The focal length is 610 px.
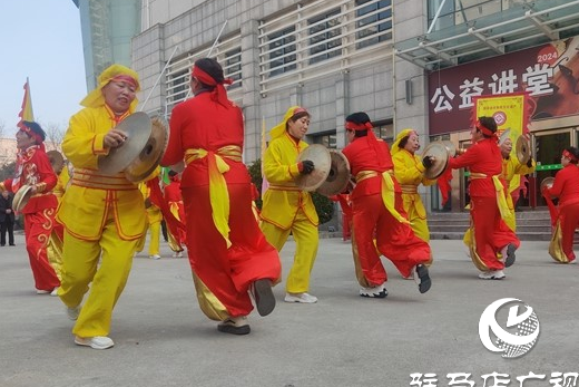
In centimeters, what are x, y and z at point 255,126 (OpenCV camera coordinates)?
(-119, -233, 2123)

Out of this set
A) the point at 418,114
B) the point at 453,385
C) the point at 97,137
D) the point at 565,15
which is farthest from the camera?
the point at 418,114

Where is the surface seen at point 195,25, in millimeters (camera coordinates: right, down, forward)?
(-3729, -6666, 24068)

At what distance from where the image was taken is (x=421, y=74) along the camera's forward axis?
16.1m

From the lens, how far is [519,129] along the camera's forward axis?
40.5ft

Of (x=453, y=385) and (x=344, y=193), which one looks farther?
(x=344, y=193)

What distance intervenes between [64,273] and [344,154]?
116 inches

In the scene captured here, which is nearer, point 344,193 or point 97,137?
point 97,137

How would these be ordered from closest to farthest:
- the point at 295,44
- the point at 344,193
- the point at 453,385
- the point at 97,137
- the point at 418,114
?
1. the point at 453,385
2. the point at 97,137
3. the point at 344,193
4. the point at 418,114
5. the point at 295,44

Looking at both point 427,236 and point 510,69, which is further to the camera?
point 510,69

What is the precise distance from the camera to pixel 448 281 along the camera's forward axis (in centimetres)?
696

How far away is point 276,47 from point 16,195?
15.3 metres

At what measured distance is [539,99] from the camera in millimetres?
14127

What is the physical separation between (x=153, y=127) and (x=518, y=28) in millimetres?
11998

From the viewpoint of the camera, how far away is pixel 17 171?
693 cm

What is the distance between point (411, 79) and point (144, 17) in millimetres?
16849

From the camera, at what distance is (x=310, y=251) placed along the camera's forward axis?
5.76m

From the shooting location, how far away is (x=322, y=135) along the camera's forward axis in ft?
64.5

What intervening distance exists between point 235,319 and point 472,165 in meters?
4.10

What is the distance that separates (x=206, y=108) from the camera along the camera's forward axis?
14.0 ft

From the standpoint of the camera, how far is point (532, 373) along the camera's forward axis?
310cm

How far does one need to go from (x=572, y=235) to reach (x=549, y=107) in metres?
6.05

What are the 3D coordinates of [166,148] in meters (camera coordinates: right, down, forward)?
(-0.86, -0.31, 4.25)
